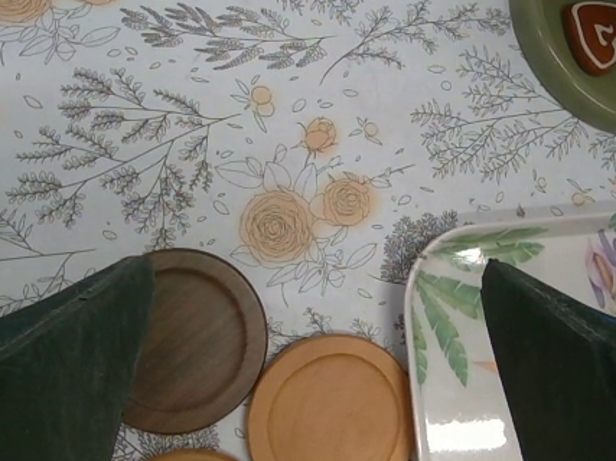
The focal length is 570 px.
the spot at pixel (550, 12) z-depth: 338 millimetres
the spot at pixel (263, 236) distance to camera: 299 millimetres
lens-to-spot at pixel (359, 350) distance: 297 millimetres
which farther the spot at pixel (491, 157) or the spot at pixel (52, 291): the spot at pixel (491, 157)
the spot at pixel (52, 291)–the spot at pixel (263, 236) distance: 106 millimetres
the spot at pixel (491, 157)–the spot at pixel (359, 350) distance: 137 millimetres
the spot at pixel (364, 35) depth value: 319 millimetres
